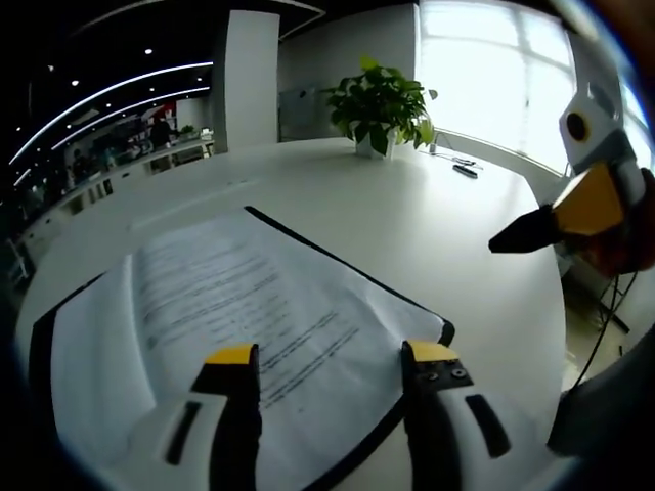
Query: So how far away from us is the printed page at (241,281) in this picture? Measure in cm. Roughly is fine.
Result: 17cm.
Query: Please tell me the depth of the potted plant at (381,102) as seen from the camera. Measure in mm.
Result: Roughly 528mm.
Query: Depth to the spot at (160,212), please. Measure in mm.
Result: Around 319mm.
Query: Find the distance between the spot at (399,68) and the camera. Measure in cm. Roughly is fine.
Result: 173cm from the camera.
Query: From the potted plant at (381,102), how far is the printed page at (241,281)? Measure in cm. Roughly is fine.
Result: I get 62cm.
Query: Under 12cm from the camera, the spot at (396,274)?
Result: No.
